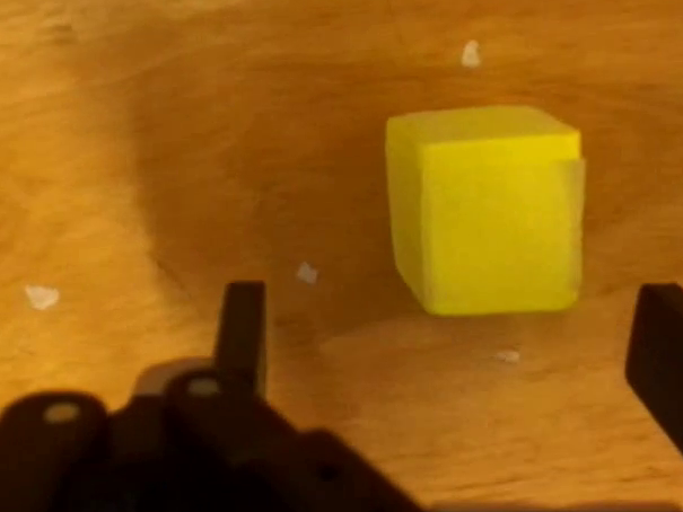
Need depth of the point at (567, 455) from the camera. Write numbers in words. twenty centimetres
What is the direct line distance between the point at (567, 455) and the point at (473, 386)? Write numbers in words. three centimetres
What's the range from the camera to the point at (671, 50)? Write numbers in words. seventeen centimetres
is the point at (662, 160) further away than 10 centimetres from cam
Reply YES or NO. YES
